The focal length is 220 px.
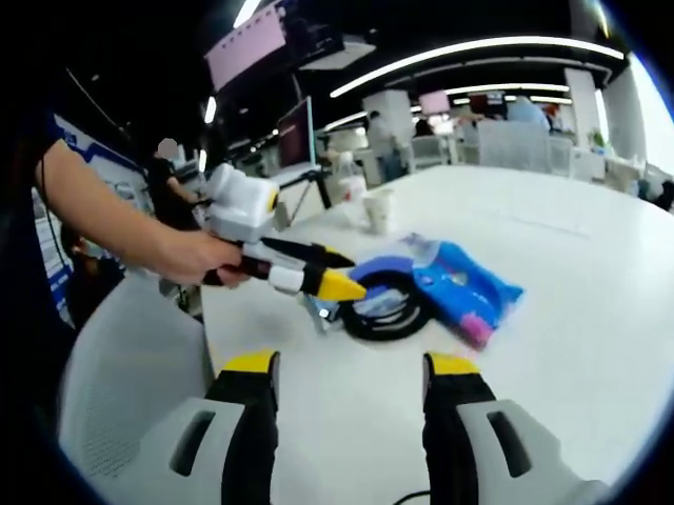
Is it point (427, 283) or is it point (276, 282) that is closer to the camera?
point (276, 282)

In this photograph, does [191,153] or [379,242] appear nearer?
[379,242]

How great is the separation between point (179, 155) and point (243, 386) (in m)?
4.828

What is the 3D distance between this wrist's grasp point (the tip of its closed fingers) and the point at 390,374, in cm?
8.3

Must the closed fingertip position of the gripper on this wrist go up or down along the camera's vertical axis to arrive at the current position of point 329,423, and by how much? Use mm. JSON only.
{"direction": "down", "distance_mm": 87}

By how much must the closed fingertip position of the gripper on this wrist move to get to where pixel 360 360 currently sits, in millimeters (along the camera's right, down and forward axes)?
(2, 49, 79)

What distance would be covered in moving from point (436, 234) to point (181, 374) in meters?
0.470

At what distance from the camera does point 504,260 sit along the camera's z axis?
273 mm

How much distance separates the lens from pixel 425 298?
240 mm

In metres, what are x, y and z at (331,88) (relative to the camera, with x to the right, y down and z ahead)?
(-0.380, -4.000, 4.219)

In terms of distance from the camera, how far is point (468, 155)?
1890 mm

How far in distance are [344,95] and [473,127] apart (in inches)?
173.37

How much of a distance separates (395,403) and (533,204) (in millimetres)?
555

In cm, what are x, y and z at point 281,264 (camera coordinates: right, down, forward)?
(-6.3, 0.8, 20.9)

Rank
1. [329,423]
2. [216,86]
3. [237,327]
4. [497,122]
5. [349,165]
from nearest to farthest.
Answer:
1. [329,423]
2. [237,327]
3. [349,165]
4. [216,86]
5. [497,122]

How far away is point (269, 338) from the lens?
0.867 ft

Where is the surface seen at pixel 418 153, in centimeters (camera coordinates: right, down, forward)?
(95.5, -138.3, 265.3)

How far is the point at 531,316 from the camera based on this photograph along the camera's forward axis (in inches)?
6.99

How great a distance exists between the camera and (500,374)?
0.142 metres

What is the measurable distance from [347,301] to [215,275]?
0.526 ft

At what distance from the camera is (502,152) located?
914 millimetres

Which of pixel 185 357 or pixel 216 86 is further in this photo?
pixel 216 86

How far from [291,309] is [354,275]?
0.106 m

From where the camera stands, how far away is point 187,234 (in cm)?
18.9

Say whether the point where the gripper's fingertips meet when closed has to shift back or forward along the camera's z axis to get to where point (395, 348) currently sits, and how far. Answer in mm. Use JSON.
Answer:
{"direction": "forward", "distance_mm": 81}

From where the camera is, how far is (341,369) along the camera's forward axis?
0.201m

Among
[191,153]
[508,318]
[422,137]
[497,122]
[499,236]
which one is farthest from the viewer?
[191,153]
